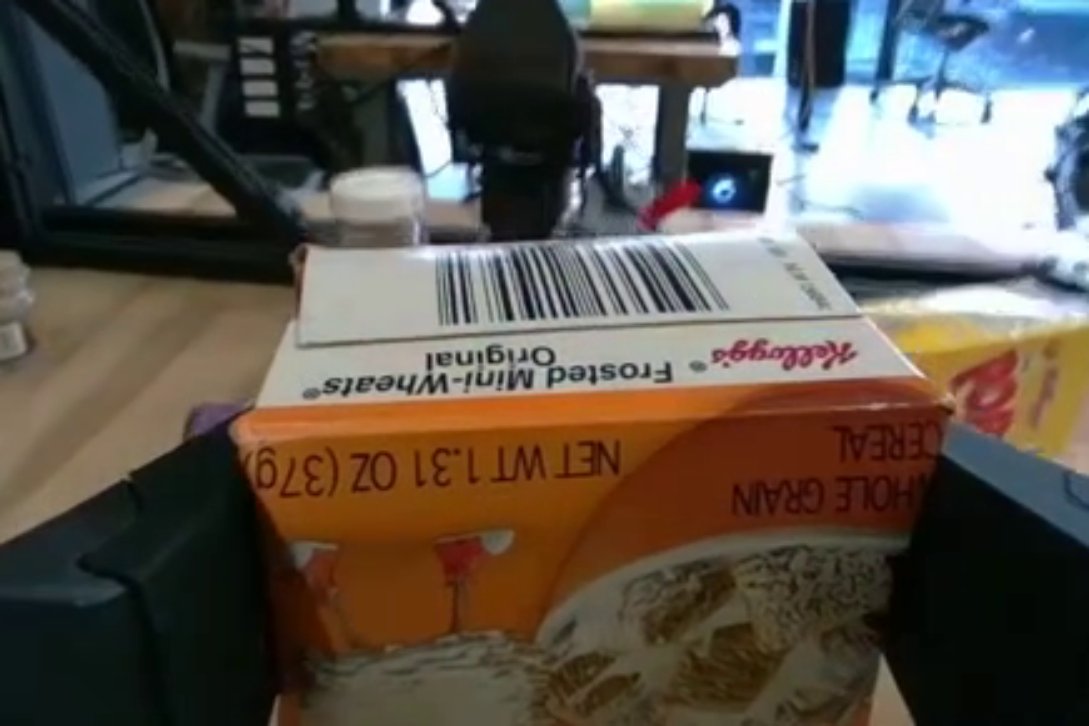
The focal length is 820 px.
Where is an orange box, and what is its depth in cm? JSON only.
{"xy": [592, 434], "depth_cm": 7.5}
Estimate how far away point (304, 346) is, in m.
0.088
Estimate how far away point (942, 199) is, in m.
2.896
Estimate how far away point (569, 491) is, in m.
0.077
